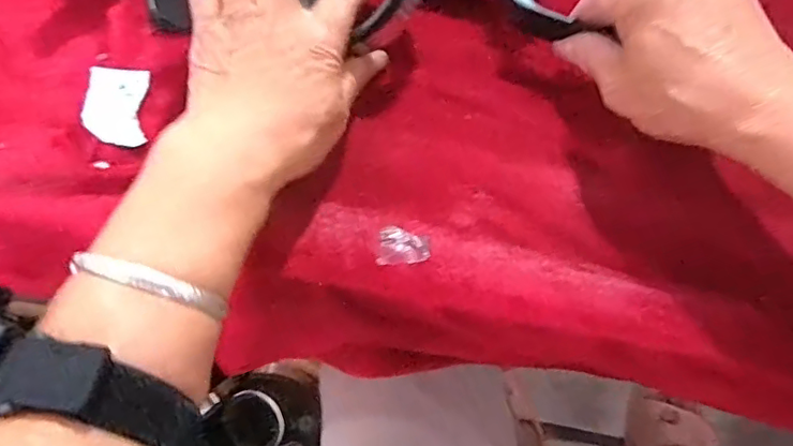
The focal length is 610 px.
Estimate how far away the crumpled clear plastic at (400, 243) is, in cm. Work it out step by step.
Endpoints: (377, 249), (430, 249)
Physical size ≈ 2.7 cm
Size in the image = 430 - 377 = 53 px
Depth = focal length * physical size / size in the image = 610 * 2.7 / 53 = 31.1 cm
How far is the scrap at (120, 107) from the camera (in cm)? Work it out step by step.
Endpoints: (114, 67), (114, 146)
Physical size ≈ 4.4 cm
Size in the image = 146 - 67 = 79 px
Depth = focal length * physical size / size in the image = 610 * 4.4 / 79 = 34.0 cm
